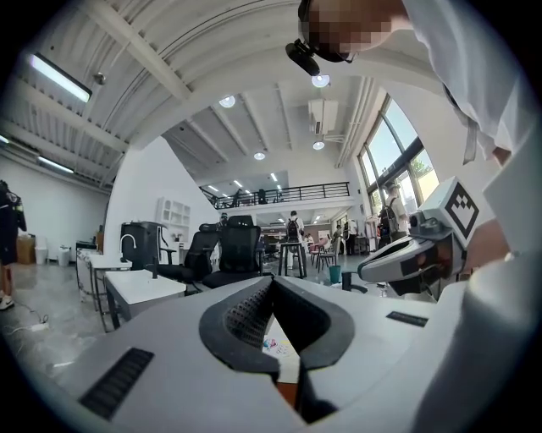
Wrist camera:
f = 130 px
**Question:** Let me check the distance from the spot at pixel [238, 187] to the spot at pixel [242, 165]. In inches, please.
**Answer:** about 54.2 inches

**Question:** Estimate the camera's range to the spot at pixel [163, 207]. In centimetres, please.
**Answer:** about 274.7 centimetres

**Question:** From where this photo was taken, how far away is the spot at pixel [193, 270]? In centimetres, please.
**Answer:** about 127.0 centimetres

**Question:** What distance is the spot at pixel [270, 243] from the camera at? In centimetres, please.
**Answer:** about 573.3 centimetres

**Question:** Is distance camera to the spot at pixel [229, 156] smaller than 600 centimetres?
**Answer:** no

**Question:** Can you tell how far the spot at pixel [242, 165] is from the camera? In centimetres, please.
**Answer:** about 730.9 centimetres

